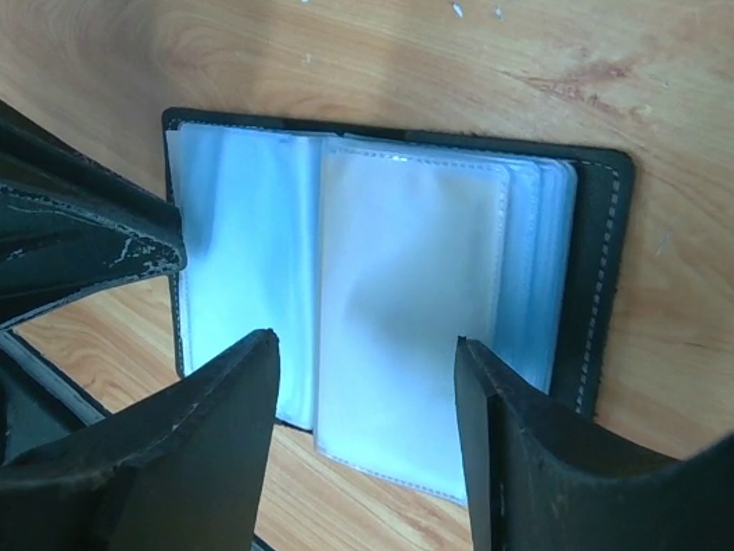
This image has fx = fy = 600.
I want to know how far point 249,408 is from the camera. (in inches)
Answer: 4.7 in or so.
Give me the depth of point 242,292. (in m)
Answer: Estimated at 0.204 m.
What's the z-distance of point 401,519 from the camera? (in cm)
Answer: I'd say 19.7 cm.
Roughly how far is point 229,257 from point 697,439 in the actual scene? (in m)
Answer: Close to 0.147 m.
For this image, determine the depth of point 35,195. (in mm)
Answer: Roughly 160 mm from the viewpoint.
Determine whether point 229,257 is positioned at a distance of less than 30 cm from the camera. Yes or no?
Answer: yes
